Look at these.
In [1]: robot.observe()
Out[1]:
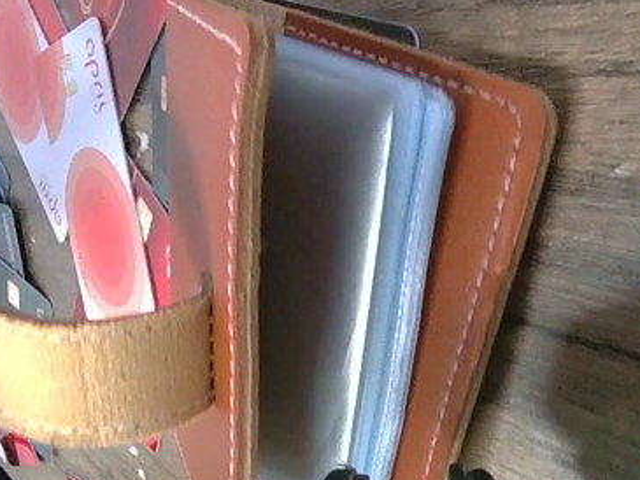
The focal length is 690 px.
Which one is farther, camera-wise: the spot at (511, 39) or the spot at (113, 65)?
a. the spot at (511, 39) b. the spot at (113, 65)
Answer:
b.
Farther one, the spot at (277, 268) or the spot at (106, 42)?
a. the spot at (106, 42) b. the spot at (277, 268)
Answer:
a.
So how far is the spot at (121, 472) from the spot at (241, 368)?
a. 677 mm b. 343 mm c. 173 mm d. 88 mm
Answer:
c.
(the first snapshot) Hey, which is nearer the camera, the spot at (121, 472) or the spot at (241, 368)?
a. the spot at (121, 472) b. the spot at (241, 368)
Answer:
b.
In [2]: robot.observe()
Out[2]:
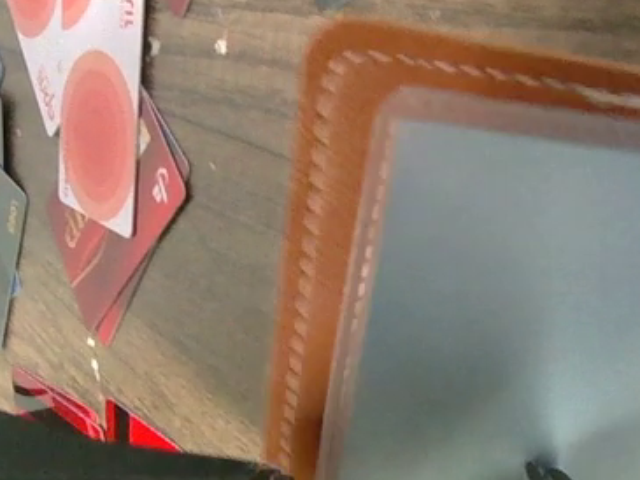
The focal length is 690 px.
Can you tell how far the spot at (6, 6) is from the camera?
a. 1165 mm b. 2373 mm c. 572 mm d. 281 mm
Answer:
d.
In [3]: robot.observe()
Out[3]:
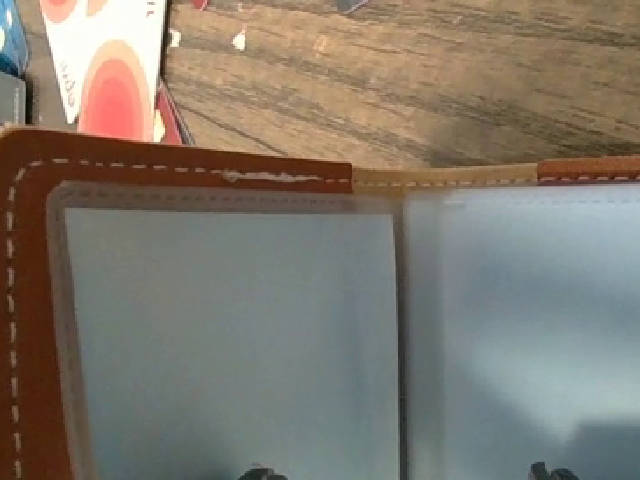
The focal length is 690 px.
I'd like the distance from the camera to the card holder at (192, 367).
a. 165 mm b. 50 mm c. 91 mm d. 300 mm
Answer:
c.
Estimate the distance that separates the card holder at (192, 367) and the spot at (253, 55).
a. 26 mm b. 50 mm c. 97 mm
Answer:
c.
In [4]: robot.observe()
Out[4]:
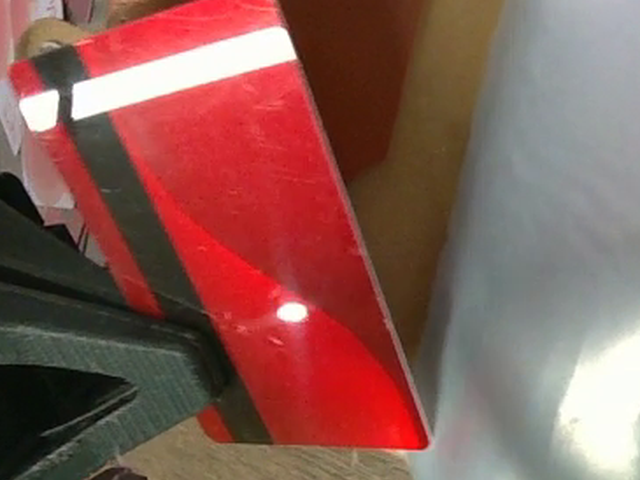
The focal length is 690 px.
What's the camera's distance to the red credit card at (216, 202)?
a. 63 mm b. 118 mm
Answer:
b.
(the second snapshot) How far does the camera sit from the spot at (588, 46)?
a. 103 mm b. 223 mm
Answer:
a.
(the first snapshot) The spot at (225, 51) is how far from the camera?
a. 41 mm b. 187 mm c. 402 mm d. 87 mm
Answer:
d.
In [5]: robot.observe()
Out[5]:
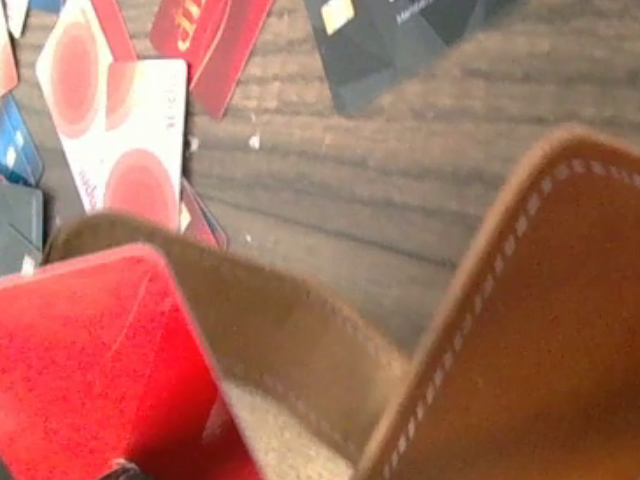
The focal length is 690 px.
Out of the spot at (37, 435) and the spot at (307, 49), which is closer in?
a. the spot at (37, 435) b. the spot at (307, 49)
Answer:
a.
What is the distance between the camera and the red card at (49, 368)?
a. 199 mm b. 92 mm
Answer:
b.
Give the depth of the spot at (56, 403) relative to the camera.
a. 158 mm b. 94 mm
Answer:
b.
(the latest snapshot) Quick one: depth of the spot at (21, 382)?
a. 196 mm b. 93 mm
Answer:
b.
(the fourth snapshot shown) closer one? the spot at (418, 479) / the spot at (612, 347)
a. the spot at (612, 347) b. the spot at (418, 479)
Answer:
a.
